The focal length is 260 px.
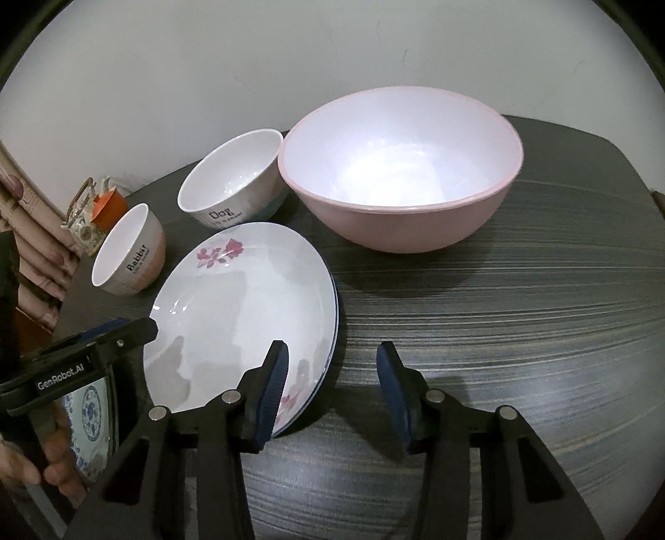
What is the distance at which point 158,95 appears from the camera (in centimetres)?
25.2

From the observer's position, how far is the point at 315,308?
149 millimetres

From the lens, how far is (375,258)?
18.4 cm

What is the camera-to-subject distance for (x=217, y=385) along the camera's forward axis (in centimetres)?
15.0

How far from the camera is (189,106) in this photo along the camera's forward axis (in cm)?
28.2

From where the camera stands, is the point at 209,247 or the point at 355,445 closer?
the point at 355,445

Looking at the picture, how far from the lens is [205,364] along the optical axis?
0.16 m

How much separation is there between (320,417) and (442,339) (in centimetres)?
8.9

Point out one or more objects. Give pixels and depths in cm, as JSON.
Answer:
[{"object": "pink bowl", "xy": [399, 175], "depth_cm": 19.1}, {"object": "flowered plate", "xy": [241, 316], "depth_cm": 18.1}, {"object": "Dog bowl", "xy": [233, 183], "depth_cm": 24.7}]

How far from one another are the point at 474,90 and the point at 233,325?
1.258 feet

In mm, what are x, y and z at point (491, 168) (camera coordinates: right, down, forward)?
(103, -75, 133)

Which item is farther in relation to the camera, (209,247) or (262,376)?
(209,247)

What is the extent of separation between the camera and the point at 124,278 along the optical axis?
198 mm

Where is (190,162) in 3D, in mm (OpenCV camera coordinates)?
(-263, -219, 380)

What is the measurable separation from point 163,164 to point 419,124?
463 mm

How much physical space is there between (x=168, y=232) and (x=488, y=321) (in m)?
0.36

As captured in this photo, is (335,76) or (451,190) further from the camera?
(335,76)

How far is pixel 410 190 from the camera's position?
0.611 ft
